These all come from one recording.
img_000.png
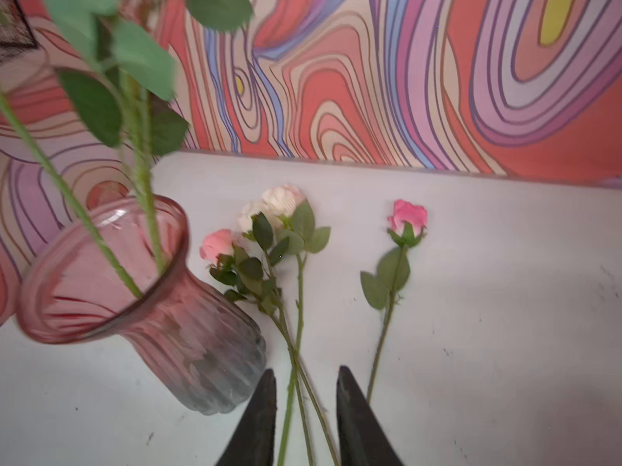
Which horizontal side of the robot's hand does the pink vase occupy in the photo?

Left

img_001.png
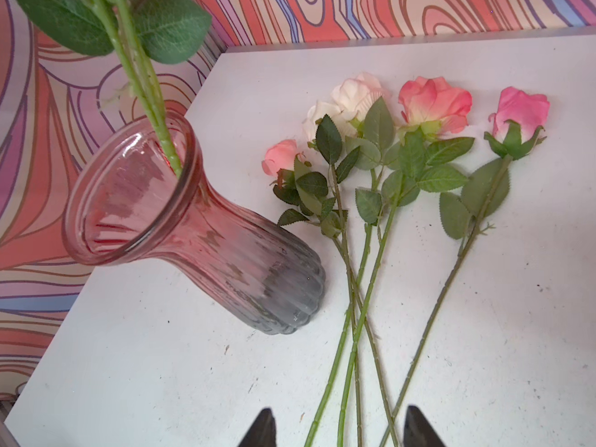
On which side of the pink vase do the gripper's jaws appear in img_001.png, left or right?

Right

